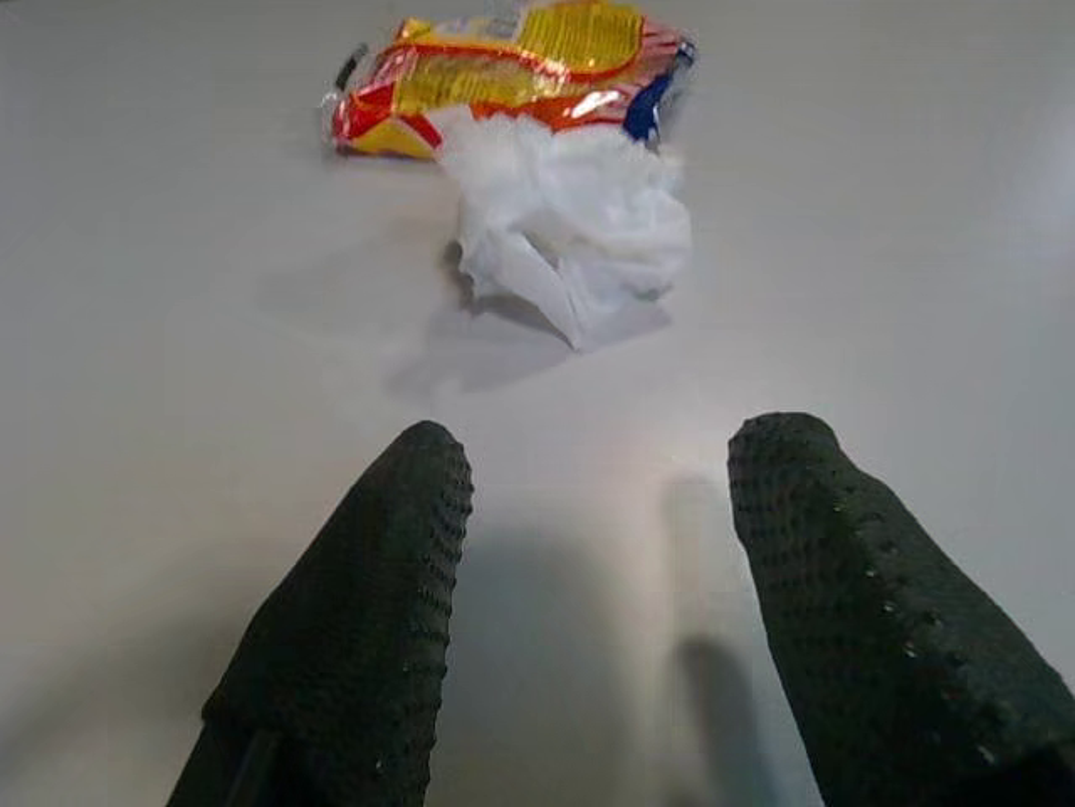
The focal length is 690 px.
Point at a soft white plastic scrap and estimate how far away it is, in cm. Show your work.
Pixel: (573, 217)
Edges: (459, 232), (689, 232)
Span in pixels = 689 - 459 = 230 px
True span ≈ 5.6 cm
Distance from the camera = focal length × true span / span in pixels = 690 × 5.6 / 230 = 16.8 cm
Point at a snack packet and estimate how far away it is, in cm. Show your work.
Pixel: (568, 63)
Edges: (335, 90), (692, 63)
Span in pixels = √((692 - 335)² + (90 - 63)²) = 358 px
True span ≈ 13.0 cm
Distance from the camera = focal length × true span / span in pixels = 690 × 13.0 / 358 = 25.1 cm
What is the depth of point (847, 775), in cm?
6.8
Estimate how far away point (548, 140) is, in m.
0.162
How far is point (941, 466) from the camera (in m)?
0.138
